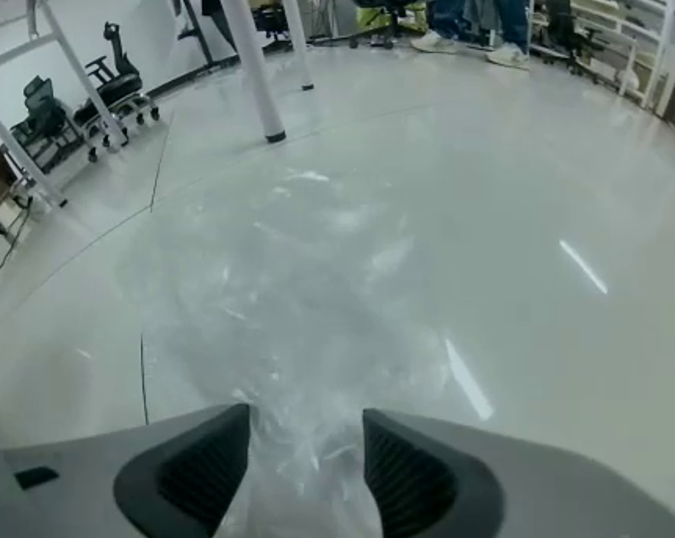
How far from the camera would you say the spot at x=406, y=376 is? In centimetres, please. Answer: 11.9 centimetres
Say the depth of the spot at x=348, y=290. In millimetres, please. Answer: 156 millimetres
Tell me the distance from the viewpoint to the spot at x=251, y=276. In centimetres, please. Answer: 17.3 centimetres
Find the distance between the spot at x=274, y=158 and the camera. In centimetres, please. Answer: 28.7 centimetres
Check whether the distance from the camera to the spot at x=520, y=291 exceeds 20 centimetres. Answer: Nope
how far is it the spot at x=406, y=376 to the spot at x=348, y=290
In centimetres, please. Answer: 6.5 centimetres
